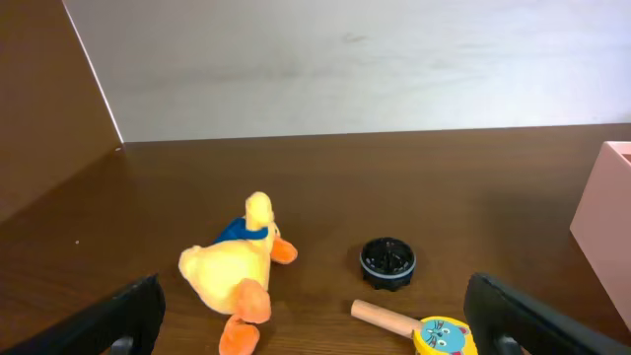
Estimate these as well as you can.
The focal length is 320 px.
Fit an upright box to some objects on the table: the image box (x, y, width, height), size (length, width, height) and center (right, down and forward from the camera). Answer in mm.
black round plastic container: [360, 238, 56, 54], [50, 48, 22], [69, 87, 310] mm

